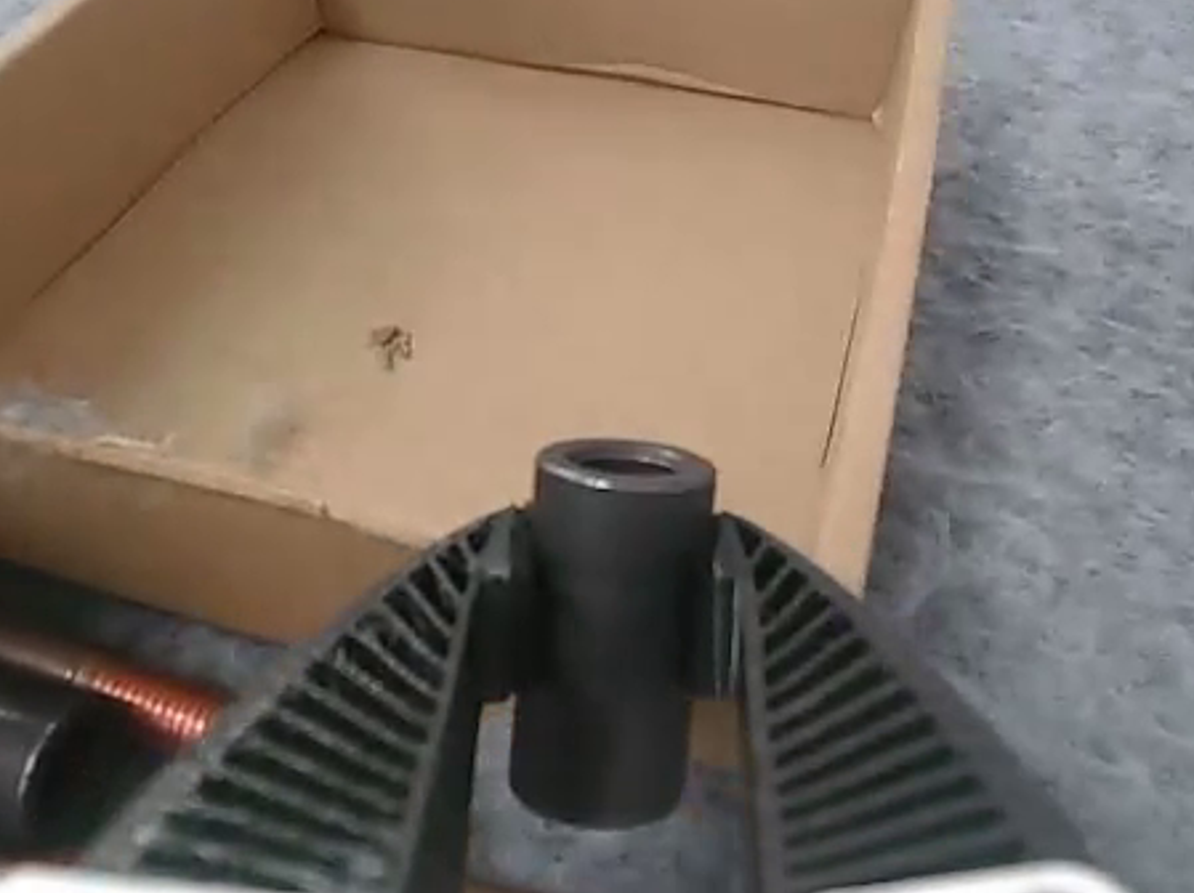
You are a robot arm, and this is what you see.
What's the minimum gripper opening that fits around the sleeve?
around 1.6 cm
Could you tell me how long the sleeve is in the real world?
around 3.7 cm
Tell me how far into the scene the cardboard box sits, measured from the camera.
around 26.2 cm
Tell me the distance from the viewpoint to the sleeve.
around 11.2 cm
